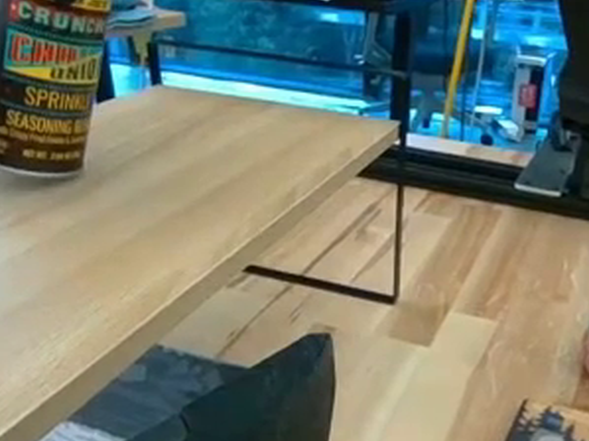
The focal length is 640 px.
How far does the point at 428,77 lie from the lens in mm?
2737

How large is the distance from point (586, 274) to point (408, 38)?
1726mm

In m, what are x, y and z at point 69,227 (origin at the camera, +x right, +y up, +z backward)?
(-0.093, -0.003, -0.294)

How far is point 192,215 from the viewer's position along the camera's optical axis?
0.305 m

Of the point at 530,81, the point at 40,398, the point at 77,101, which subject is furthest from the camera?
the point at 530,81

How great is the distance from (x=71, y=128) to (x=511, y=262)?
1.248 ft

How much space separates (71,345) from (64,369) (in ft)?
0.038

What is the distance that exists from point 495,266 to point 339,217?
0.557 ft

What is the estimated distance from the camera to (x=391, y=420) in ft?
1.241

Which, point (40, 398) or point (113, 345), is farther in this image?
point (113, 345)

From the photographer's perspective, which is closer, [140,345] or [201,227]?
[140,345]

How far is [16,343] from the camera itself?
0.718 feet

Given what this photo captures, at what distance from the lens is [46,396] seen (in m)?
0.195

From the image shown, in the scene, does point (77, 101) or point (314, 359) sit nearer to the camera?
point (314, 359)

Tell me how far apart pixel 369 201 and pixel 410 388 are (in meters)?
0.299

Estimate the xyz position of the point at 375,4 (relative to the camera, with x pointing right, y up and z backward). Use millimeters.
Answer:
(234, 611, -1827)

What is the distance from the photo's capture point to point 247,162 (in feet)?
1.204

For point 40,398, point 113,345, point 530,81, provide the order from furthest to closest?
point 530,81 → point 113,345 → point 40,398

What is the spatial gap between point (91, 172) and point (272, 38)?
9.639 feet

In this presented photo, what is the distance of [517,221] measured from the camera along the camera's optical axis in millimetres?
630

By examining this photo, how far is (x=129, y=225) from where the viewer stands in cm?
29.5

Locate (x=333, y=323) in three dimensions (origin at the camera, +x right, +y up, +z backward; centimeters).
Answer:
(3.0, -7.7, -47.5)

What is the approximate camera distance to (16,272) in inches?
10.22
